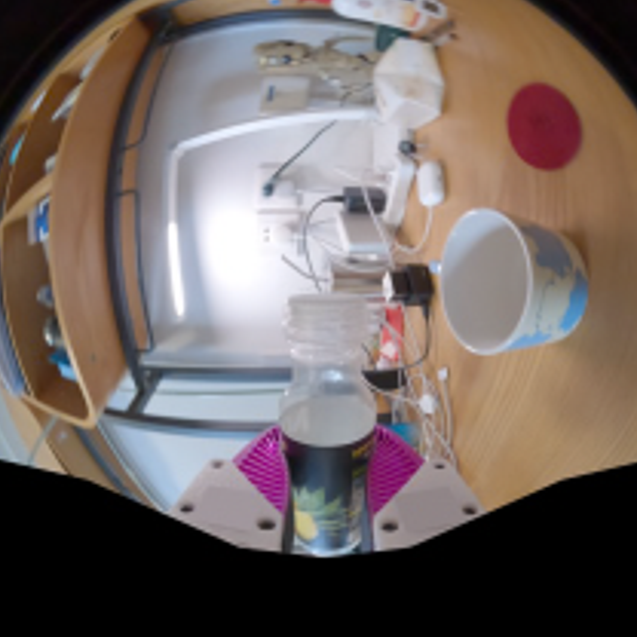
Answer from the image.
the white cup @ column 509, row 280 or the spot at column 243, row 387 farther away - The spot at column 243, row 387
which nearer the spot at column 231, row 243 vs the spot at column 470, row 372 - The spot at column 470, row 372
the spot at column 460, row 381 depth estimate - 26.7 cm
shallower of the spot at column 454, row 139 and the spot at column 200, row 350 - The spot at column 454, row 139
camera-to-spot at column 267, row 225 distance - 47.8 cm
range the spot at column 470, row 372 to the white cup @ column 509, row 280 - 12.6 cm
